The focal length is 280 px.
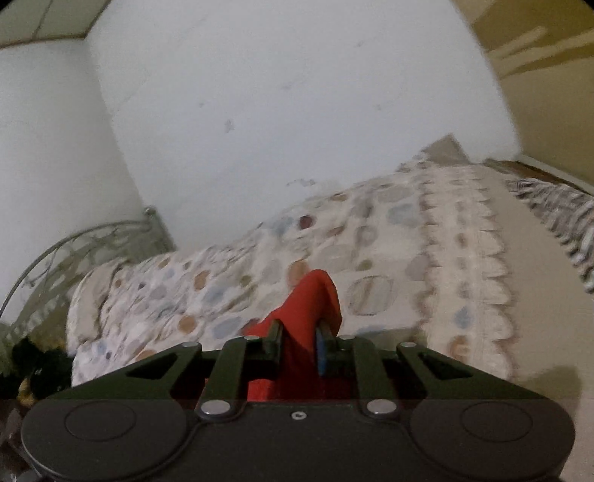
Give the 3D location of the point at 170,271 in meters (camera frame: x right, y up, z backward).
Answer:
(-0.419, -0.096, -0.864)

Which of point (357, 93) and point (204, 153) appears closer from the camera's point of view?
point (357, 93)

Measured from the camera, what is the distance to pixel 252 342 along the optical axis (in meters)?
0.098

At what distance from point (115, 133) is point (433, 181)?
226.4 centimetres

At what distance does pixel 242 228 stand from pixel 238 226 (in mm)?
26

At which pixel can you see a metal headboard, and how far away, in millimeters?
(68,254), 1307 millimeters

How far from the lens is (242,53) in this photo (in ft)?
4.207

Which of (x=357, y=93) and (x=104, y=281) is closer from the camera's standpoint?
(x=104, y=281)

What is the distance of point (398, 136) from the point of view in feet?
3.993

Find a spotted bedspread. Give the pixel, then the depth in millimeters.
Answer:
(390, 238), 495 millimeters

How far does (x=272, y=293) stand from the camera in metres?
0.558

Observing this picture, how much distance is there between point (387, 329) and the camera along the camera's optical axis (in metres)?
0.343

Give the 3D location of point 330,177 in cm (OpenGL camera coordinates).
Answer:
(17.0, 32.7, -143.2)

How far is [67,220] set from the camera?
135.8 centimetres

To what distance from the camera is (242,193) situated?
1.646 meters

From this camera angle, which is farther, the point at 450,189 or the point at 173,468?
the point at 450,189

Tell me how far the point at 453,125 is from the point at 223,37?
4.297 feet

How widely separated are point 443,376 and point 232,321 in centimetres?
52.7

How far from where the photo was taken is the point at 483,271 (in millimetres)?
316
